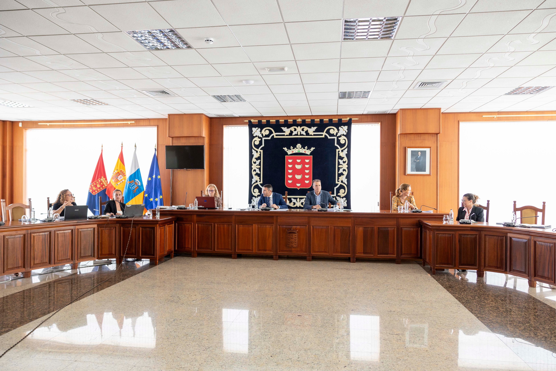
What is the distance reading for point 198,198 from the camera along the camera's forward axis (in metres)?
6.78

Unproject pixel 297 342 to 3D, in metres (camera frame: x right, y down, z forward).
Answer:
(0.17, 1.39, 2.95)

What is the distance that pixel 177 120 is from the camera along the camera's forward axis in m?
9.05

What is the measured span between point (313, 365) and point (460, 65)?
16.0ft

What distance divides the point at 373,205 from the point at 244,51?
5.78m

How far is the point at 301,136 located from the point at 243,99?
91.0 inches

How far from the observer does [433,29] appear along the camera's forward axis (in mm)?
3980

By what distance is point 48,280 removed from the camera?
4.93 metres

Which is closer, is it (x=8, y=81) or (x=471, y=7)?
(x=471, y=7)

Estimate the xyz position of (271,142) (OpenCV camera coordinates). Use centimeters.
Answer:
(-19, -119, 923)

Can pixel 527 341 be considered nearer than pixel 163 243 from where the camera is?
Yes

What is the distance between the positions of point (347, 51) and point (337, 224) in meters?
3.01

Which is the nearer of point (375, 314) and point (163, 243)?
point (375, 314)

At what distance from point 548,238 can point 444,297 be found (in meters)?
1.69

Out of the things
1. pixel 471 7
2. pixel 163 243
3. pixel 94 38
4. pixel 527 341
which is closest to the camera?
pixel 527 341

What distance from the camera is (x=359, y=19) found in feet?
12.6

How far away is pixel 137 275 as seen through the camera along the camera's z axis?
17.1 feet

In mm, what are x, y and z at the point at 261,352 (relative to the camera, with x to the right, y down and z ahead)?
(-141, 1397, 2781)

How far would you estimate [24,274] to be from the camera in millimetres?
5066

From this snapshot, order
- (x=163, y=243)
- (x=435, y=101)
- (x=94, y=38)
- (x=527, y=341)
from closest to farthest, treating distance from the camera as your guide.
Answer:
1. (x=527, y=341)
2. (x=94, y=38)
3. (x=163, y=243)
4. (x=435, y=101)

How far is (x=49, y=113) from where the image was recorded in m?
8.86

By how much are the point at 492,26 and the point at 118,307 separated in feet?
17.8

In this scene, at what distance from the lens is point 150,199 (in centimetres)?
916
